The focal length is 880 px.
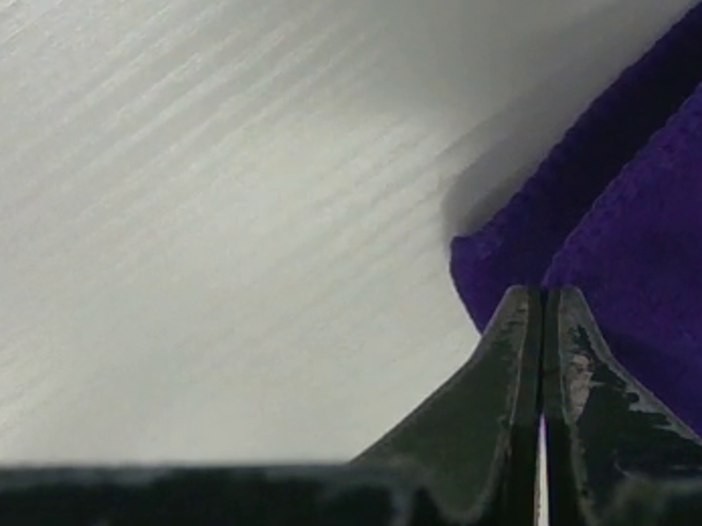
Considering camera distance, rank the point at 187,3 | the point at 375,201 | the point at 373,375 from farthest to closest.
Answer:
the point at 373,375 → the point at 375,201 → the point at 187,3

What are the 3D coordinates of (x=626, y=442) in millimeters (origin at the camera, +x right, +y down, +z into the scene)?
(26, 17, 80)

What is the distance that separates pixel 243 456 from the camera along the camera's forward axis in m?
0.224

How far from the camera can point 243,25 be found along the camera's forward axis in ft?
0.556

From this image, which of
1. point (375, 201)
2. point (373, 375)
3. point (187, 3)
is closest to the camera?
point (187, 3)

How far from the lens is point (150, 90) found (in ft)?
0.576

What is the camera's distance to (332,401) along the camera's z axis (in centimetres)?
21.7

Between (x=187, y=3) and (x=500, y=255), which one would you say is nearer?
(x=187, y=3)

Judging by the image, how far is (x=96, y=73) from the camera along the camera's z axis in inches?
6.84

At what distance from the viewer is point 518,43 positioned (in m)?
0.173

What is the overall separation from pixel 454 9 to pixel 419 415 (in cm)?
10.1

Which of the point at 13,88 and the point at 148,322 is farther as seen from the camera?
the point at 148,322

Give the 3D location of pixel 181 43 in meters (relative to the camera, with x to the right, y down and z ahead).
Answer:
(-0.030, -0.041, 0.171)

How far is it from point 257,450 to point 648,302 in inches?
3.93

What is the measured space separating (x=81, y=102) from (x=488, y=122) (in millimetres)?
78

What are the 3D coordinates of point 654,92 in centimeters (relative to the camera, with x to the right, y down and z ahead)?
(6.4, -3.6, 17.6)

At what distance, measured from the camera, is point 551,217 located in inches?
7.41

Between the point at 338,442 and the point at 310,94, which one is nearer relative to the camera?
the point at 310,94

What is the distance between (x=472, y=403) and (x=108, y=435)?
143mm

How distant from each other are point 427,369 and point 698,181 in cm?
7.9

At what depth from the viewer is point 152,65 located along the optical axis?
17.3 cm

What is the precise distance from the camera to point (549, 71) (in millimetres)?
176

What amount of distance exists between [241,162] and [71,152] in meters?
0.031
